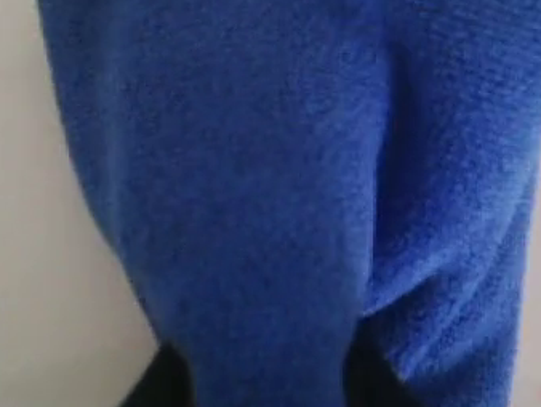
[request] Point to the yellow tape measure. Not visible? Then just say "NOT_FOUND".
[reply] NOT_FOUND
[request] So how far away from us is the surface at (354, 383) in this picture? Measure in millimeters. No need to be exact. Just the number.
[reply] 91
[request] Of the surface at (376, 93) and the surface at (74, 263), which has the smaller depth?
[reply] surface at (376, 93)
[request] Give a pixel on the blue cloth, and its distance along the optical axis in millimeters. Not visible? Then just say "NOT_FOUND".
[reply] (306, 132), 91 millimetres
